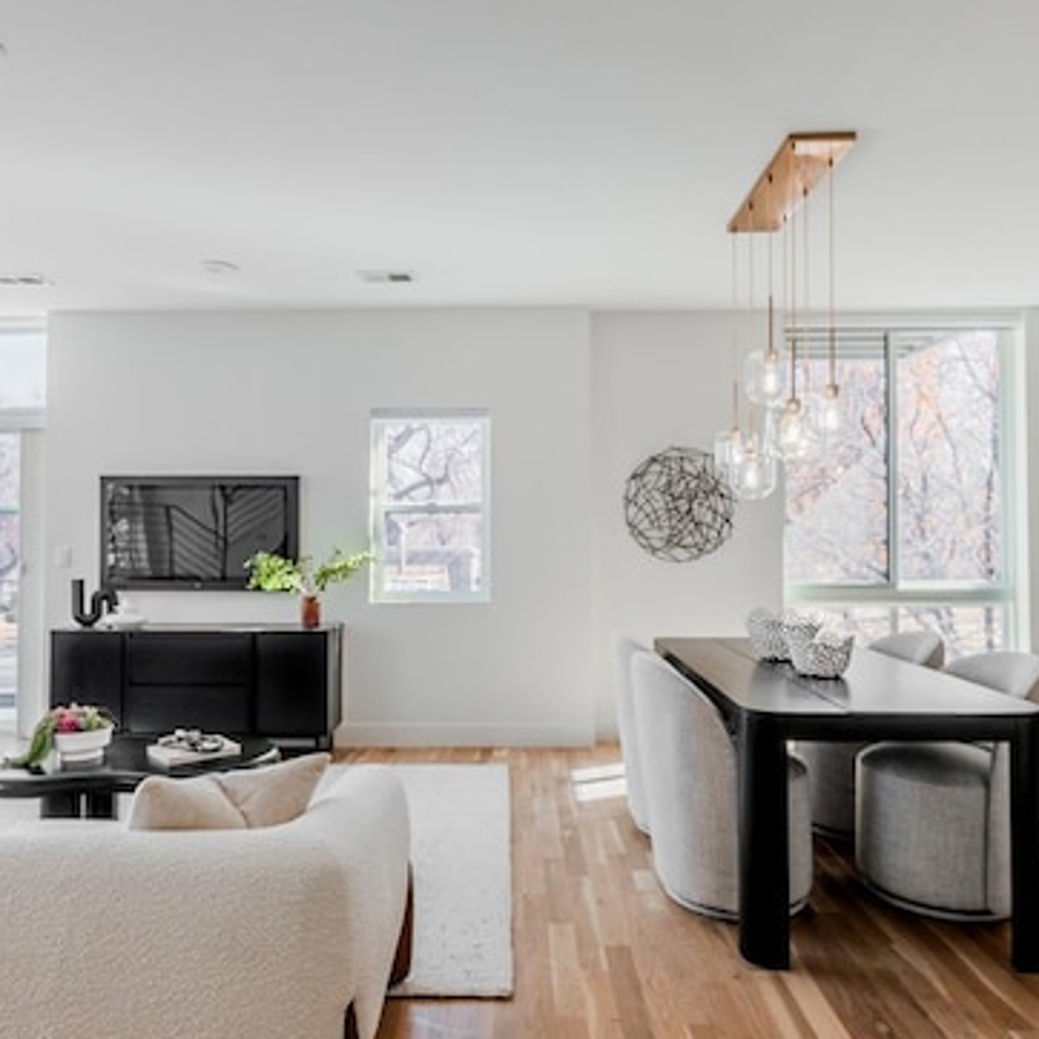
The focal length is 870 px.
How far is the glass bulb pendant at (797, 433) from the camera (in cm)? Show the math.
Opposite edges: (797, 396), (797, 461)
Actual span ≈ 23.5 cm
Apparent span = 461 − 396 = 65 px
Depth = focal length × actual span / apparent span = 870 × 23.5 / 65 = 314.5 cm
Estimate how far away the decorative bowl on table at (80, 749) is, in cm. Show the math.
Opposite edges: (55, 749), (110, 744)
Actual span ≈ 19.7 cm
Apparent span = √((110 − 55)² + (749 − 744)²) = 55 px
Depth = focal length × actual span / apparent span = 870 × 19.7 / 55 = 311.6 cm
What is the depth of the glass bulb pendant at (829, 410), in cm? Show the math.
Opposite edges: (824, 384), (832, 439)
Actual span ≈ 20.4 cm
Apparent span = √((832 − 824)² + (439 − 384)²) = 56 px
Depth = focal length × actual span / apparent span = 870 × 20.4 / 56 = 316.9 cm
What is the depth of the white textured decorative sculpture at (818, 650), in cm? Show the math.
Opposite edges: (784, 639), (855, 639)
Actual span ≈ 25.0 cm
Apparent span = 855 − 784 = 71 px
Depth = focal length × actual span / apparent span = 870 × 25.0 / 71 = 306.3 cm
